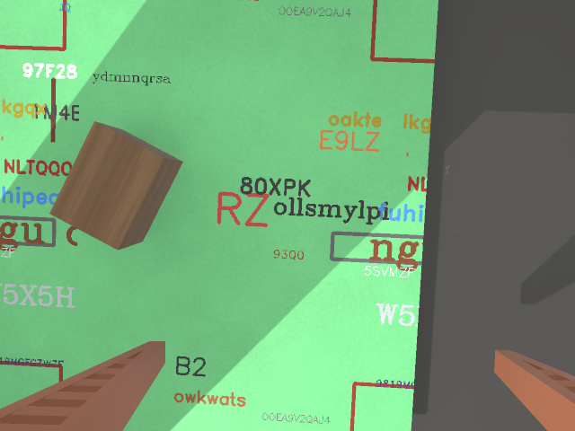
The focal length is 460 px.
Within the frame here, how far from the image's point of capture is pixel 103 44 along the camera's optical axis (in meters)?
0.13

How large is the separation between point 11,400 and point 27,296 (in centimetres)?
3.3

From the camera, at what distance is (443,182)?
5.61 inches

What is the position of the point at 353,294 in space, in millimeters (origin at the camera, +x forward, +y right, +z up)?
(135, 19, -23)

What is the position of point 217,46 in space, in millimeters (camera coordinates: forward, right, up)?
(132, -20, 48)

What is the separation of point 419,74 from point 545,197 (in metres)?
0.06

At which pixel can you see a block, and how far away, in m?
(115, 187), 0.118 m

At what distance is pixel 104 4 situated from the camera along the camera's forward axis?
133mm

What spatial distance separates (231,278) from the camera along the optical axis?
0.14 metres

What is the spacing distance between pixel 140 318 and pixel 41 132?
6.2cm

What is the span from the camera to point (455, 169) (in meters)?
0.14

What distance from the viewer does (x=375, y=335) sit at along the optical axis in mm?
136

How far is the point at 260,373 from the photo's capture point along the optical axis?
0.14 meters

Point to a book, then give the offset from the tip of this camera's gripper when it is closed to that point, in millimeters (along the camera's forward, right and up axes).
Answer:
(245, 215), offset (8, -24, 39)

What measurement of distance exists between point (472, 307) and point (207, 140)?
9.6 centimetres

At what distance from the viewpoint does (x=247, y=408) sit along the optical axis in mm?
139
